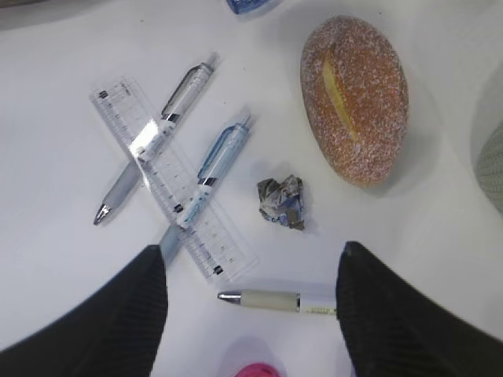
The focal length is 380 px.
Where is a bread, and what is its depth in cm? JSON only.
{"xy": [355, 93], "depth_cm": 22.9}
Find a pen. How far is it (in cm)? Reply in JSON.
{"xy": [194, 80], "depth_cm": 28.5}
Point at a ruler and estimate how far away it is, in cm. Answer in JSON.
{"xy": [119, 101], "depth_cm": 28.6}
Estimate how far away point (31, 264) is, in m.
0.277
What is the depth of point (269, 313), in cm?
26.7
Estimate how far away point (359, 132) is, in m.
0.231
